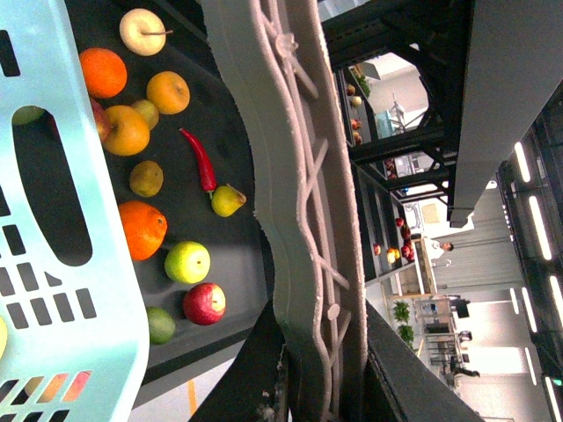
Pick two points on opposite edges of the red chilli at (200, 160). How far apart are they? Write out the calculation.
Real size: about 13.4 cm
Endpoints: (190, 133), (212, 190)
Apparent size = sqrt((212 - 190)^2 + (190 - 133)^2) = 61 px
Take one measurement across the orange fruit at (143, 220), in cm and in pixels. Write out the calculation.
Real size: about 8.5 cm
Endpoints: (138, 201), (152, 254)
Apparent size = sqrt((152 - 138)^2 + (254 - 201)^2) = 55 px
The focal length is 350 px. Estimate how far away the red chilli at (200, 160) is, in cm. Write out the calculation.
Depth = focal length * real size / apparent size = 350 * 13.4 / 61 = 76.9 cm
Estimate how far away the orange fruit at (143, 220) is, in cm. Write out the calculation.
Depth = focal length * real size / apparent size = 350 * 8.5 / 55 = 54.1 cm
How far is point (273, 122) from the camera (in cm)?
6.4
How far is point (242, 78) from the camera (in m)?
0.064
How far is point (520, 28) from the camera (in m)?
0.305
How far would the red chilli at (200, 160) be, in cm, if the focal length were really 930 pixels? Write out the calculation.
Depth = focal length * real size / apparent size = 930 * 13.4 / 61 = 204.3 cm
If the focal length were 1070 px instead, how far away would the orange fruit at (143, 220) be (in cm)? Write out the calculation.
Depth = focal length * real size / apparent size = 1070 * 8.5 / 55 = 165.4 cm
